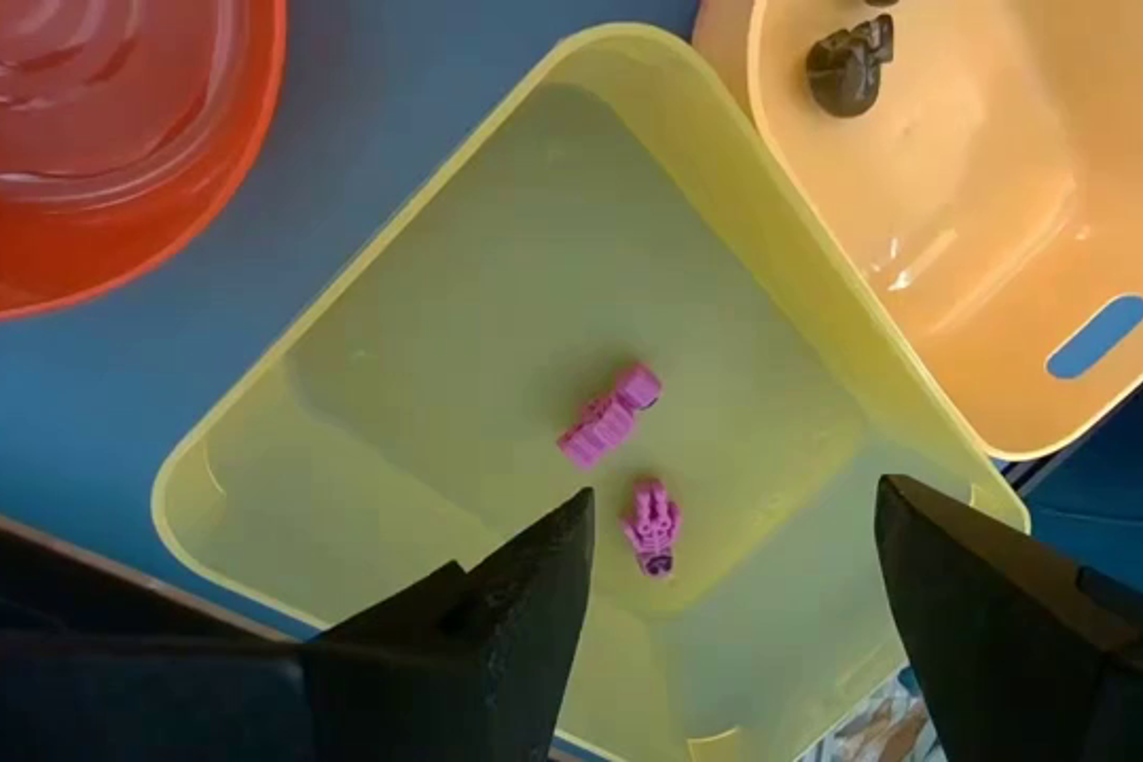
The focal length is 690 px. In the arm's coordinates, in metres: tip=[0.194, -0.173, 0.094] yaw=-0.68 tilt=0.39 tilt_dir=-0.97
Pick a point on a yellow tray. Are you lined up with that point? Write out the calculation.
Yellow tray: pixel (610, 242)
Spot straight below the gripper: (564, 310)
Gap right in the image ≈ 0.013 m
Gap up in the image ≈ 0.018 m
Image right, in the arm's axes = (cos(yaw), sin(yaw)) = (cos(-0.68), sin(-0.68)) = (0.778, -0.629)
Image up, in the arm's axes = (-sin(yaw), cos(yaw)) = (0.629, 0.778)
Move = gap right · image right + gap up · image up = 0.013 · (0.778, -0.629) + 0.018 · (0.629, 0.778) = (0.021, 0.006) m
Target = tip + move = (0.194, -0.173) + (0.021, 0.006) = (0.215, -0.167) m
Distance to move = √(0.021² + 0.006²) = 0.022 m
Lined up (within 0.02 m)? 0.022 ≥ 0.02, so no
